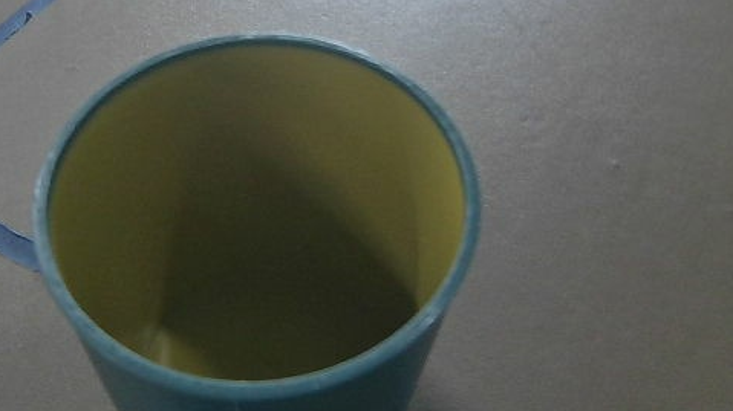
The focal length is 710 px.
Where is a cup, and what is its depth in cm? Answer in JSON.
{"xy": [245, 335], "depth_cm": 20.8}
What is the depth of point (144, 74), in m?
0.153
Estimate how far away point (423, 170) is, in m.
0.157
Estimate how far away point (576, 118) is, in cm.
27.7
